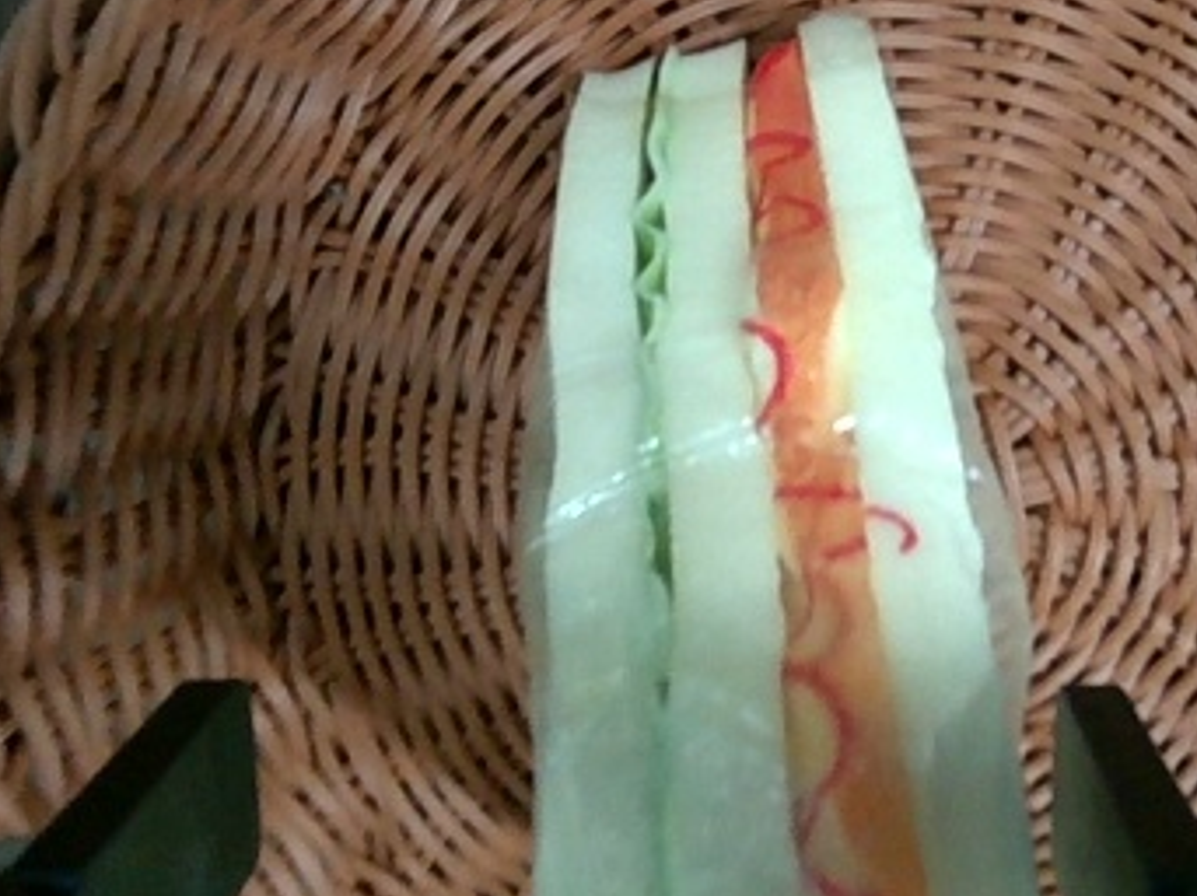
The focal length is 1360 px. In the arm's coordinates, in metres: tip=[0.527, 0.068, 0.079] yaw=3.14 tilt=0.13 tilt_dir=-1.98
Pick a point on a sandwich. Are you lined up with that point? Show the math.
Sandwich: pixel (764, 568)
Going straight down, the gripper lands at: (664, 704)
Offset right in the picture ≈ 0.011 m
Offset up in the picture ≈ 0.021 m
Picture right, in the arm's axes = (cos(yaw), sin(yaw)) = (cos(3.14), sin(3.14)) = (-1.000, 0.002)
Picture up, in the arm's axes = (-sin(yaw), cos(yaw)) = (-0.002, -1.000)
Move = offset right · picture right + offset up · picture up = 0.011 · (-1.000, 0.002) + 0.021 · (-0.002, -1.000) = (-0.011, -0.021) m
Target = tip + move = (0.527, 0.068) + (-0.011, -0.021) = (0.516, 0.047) m
Distance to move = √((-0.011)² + (-0.021)²) = 0.024 m
Lined up (within 0.02 m)? 0.024 ≥ 0.02, so no
